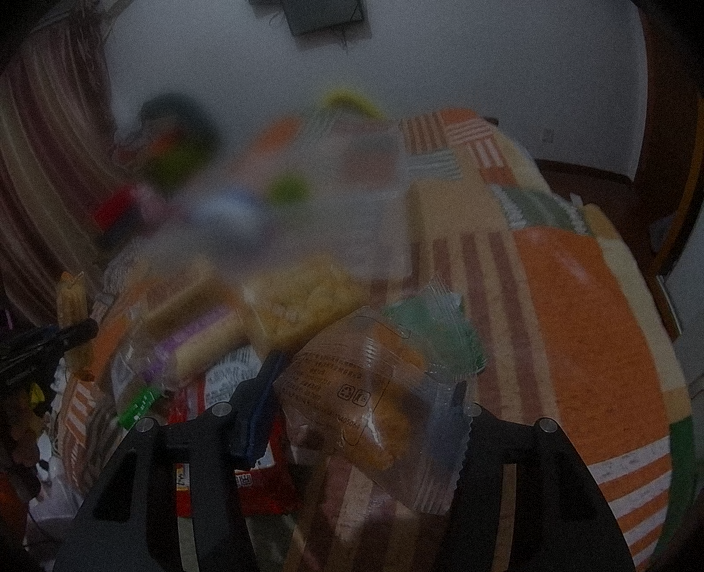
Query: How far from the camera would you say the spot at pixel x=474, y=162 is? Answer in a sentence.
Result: The camera is 42.6 centimeters from the spot at pixel x=474, y=162.
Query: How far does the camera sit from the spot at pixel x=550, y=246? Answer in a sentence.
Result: The spot at pixel x=550, y=246 sits about 16.8 centimeters away.
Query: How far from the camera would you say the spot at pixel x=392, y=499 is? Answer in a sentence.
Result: It's roughly 9.5 centimeters from the lens.
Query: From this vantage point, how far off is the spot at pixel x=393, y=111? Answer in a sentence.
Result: The spot at pixel x=393, y=111 sits about 128.6 centimeters away.
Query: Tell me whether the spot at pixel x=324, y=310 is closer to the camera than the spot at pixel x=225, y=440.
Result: no
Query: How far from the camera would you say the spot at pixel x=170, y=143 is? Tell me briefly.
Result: About 124.3 centimeters from the camera.
